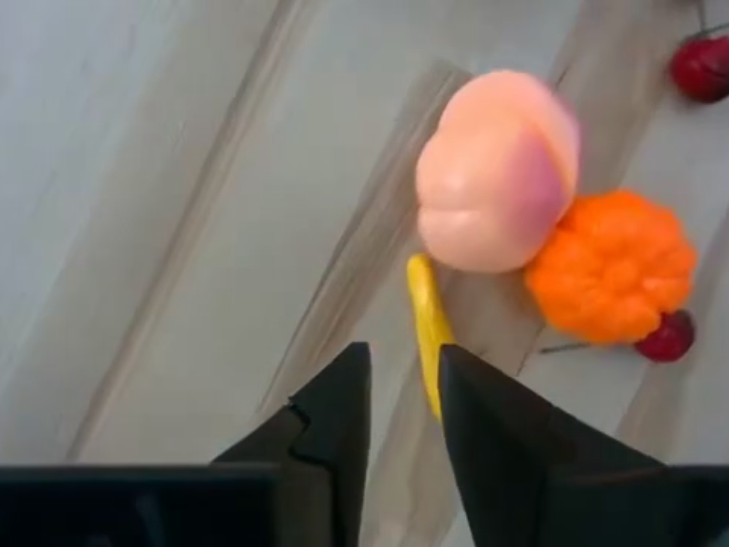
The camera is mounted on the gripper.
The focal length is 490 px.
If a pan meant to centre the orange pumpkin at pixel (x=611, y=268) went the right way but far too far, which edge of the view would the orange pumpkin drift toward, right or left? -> Left
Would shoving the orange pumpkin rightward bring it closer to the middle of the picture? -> No
